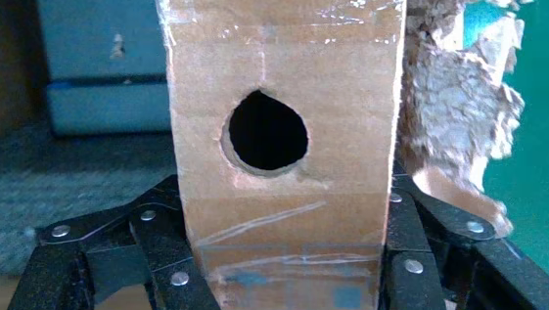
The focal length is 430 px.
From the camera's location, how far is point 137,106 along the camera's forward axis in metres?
0.313

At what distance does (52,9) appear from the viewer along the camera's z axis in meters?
0.294

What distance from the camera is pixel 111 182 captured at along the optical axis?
27.3 centimetres

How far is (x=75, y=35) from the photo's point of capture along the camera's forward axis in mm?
300

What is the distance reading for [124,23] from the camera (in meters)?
0.300

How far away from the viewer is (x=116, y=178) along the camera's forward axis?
27.4cm
